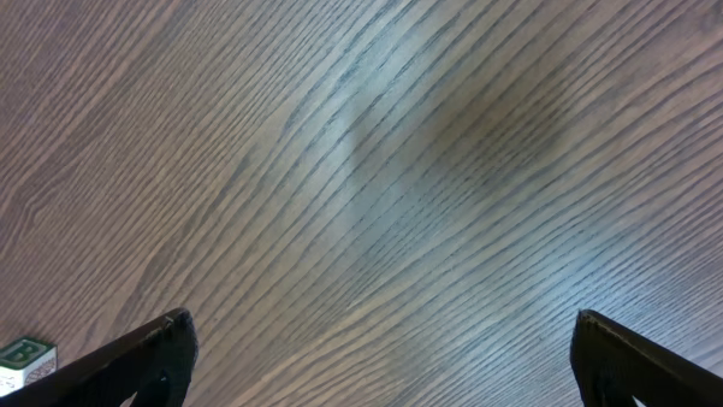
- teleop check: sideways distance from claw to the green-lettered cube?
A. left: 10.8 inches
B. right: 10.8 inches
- A
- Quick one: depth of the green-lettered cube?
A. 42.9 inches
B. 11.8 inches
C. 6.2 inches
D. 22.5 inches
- B
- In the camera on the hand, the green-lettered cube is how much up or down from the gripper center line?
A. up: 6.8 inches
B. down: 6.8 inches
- B
